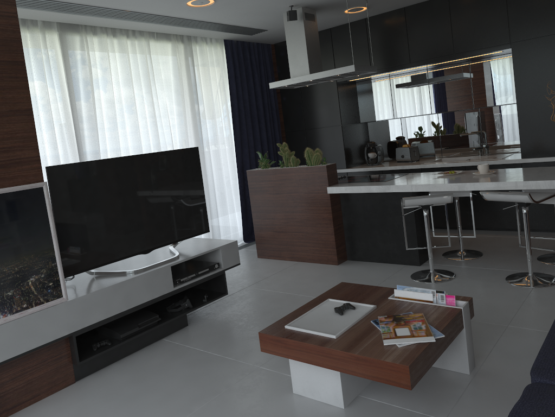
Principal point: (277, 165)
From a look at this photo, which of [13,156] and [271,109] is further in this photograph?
[271,109]

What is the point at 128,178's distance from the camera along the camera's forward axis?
3360 mm

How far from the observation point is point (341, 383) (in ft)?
7.34

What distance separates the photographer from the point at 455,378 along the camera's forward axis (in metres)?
2.38

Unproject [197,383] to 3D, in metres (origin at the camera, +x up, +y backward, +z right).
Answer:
(-1.21, -2.65, -0.45)

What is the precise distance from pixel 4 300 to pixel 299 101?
4.59m

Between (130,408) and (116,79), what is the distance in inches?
129

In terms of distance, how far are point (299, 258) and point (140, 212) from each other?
6.48 feet

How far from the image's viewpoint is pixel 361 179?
475 centimetres

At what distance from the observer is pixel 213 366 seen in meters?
2.83

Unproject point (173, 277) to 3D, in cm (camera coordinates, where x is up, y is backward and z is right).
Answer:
(-80, -344, -75)

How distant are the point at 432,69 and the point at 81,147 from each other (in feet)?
13.3

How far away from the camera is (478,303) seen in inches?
128

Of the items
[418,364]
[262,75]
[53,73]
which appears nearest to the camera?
[418,364]

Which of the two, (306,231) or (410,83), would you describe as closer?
(306,231)

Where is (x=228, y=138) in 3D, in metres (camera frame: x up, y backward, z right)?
(0.34, -5.99, -0.61)

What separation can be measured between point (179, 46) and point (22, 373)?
382 cm

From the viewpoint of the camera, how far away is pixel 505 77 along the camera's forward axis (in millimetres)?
5271

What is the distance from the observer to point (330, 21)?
567 centimetres

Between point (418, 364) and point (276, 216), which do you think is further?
point (276, 216)

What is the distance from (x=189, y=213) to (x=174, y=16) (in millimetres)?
2017

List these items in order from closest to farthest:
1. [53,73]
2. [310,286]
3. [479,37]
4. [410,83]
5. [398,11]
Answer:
[310,286] < [53,73] < [479,37] < [398,11] < [410,83]

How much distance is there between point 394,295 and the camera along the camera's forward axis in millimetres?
2641
